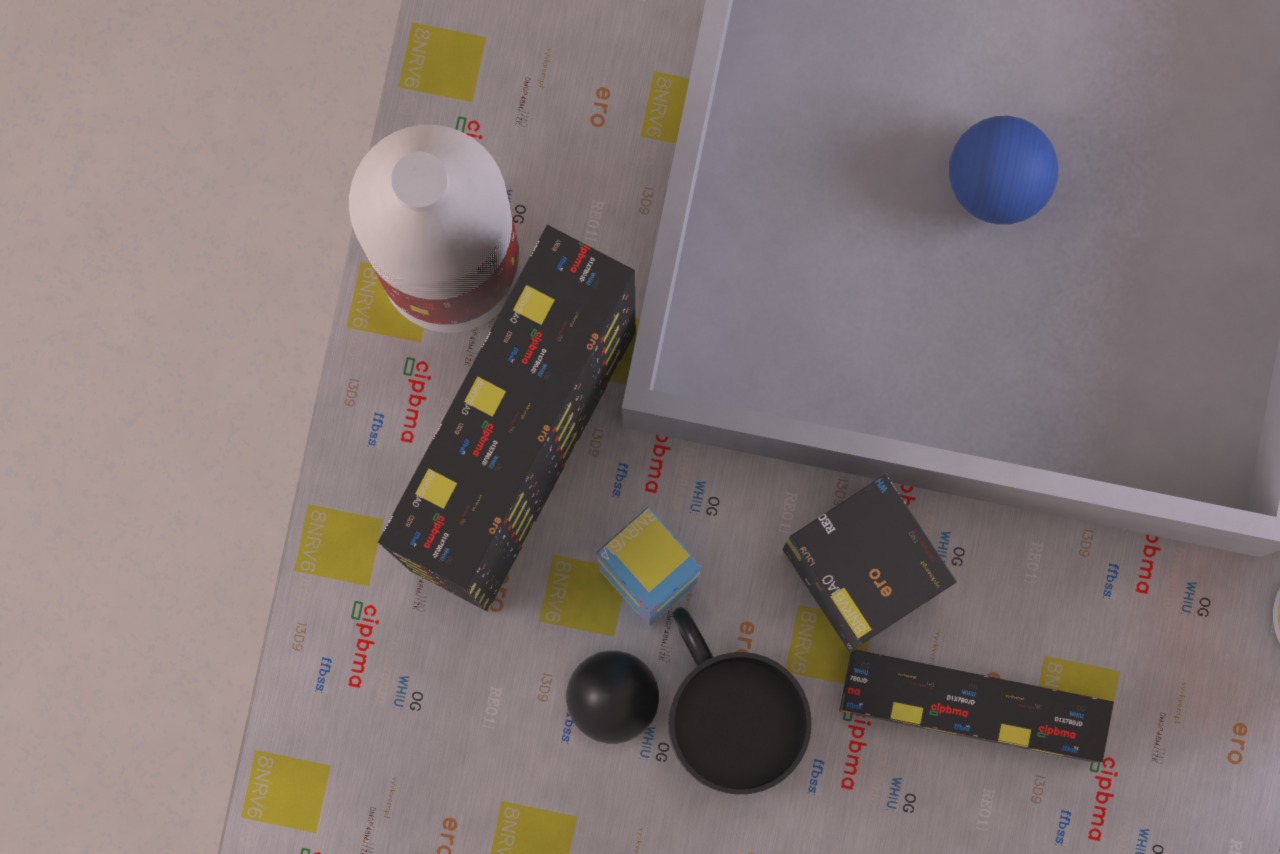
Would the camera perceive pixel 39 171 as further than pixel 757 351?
Yes

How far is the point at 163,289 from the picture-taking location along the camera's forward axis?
2.930m

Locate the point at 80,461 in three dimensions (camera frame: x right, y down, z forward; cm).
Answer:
(-45.5, 2.8, 291.7)

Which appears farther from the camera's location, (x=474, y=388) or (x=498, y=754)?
(x=498, y=754)

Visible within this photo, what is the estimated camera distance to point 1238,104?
7.325 feet

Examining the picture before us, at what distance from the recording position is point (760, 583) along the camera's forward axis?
86.88 inches

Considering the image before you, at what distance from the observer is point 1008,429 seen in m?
2.213

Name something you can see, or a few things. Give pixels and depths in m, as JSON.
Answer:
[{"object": "ball", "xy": [1003, 170], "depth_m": 2.162}]

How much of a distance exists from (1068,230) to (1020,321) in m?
0.064

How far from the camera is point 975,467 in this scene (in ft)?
6.868

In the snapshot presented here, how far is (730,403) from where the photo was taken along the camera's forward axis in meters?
2.215

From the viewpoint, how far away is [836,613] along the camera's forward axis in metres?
2.112

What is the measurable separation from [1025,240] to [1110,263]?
0.054m

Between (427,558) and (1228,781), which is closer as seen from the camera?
(427,558)

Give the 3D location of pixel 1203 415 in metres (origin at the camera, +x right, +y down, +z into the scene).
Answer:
(0.348, -0.007, 2.214)

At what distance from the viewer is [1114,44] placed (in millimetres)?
2236

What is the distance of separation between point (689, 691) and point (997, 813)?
0.664ft

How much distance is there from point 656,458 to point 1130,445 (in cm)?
29.2
